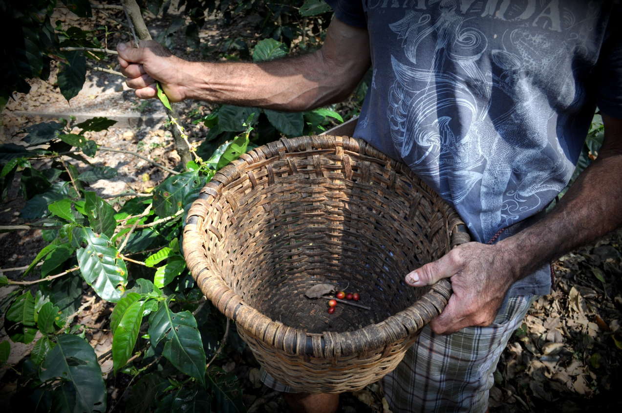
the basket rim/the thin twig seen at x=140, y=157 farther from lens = thin twig
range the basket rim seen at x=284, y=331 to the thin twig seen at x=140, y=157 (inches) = 22
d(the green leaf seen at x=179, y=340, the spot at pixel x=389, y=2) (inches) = 21
